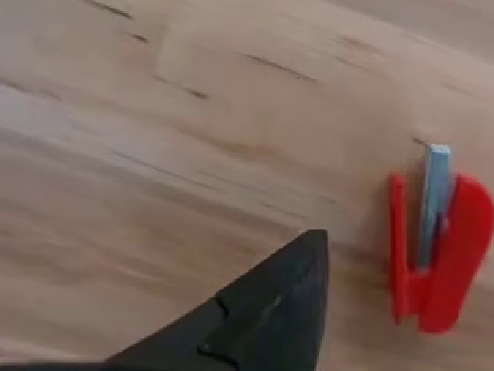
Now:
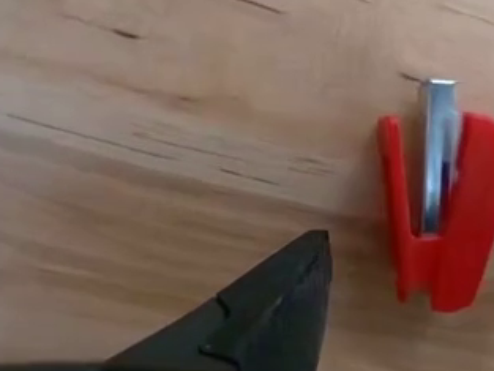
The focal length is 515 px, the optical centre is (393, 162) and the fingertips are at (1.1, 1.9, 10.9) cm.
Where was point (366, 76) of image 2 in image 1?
[381, 137]
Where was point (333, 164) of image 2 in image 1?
[349, 206]
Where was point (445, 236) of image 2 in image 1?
[434, 270]
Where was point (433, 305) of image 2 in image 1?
[420, 327]
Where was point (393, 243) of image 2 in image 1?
[392, 274]
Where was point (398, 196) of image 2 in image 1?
[399, 235]
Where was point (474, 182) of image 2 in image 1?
[460, 230]
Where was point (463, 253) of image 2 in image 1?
[448, 286]
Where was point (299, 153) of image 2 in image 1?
[323, 195]
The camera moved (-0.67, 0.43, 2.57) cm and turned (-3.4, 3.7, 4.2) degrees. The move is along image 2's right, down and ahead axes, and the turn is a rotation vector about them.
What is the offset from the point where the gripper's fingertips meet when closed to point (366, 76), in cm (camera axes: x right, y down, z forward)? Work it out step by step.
Same point in image 1: (381, 137)
Lens distortion: small
Corrected for the turn = (381, 137) rotated by (3.4, -3.7, -4.2) degrees = (345, 108)
Disparity in y = 108 - 76 = 32 px
Pixels from centre = 108 - 162 = -54 px
Depth = (focal length × move down - pixels from centre × move ahead) / disparity = (515 × 0.43 - (-54) × 2.57) / 32 = (221.45 - (-138.78)) / 32 = 360.23 / 32 = 11.3 cm
Right of the camera = (x - centre x) × depth / focal length = (366 - 393) × 11.3 / 515 = -0.6 cm
Down from the camera = (y - centre y) × depth / focal length = (76 - 162) × 11.3 / 515 = -1.9 cm
Offset = (right, down, depth) - fingertips = (-0.6, -1.9, 11.3) - (1.1, 1.9, 10.9) = (-1.7, -3.8, 0.4) cm
If I closed now, would that point be between the fingertips? no
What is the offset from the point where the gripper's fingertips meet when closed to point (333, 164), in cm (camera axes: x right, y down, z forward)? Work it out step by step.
Same point in image 1: (349, 206)
Lens distortion: small
Corrected for the turn = (349, 206) rotated by (3.4, -3.7, -4.2) degrees = (318, 180)
Disparity in y = 180 - 164 = 16 px
Pixels from centre = 180 - 162 = 18 px
Depth = (focal length × move down - pixels from centre × move ahead) / disparity = (515 × 0.43 - 18 × 2.57) / 16 = (221.45 - 46.26) / 16 = 175.19 / 16 = 10.9 cm
Right of the camera = (x - centre x) × depth / focal length = (333 - 393) × 10.9 / 515 = -1.3 cm
Down from the camera = (y - centre y) × depth / focal length = (164 - 162) × 10.9 / 515 = 0.0 cm
Offset = (right, down, depth) - fingertips = (-1.3, 0.0, 10.9) - (1.1, 1.9, 10.9) = (-2.4, -1.9, 0.0) cm
If I closed now, would that point be between the fingertips? maybe
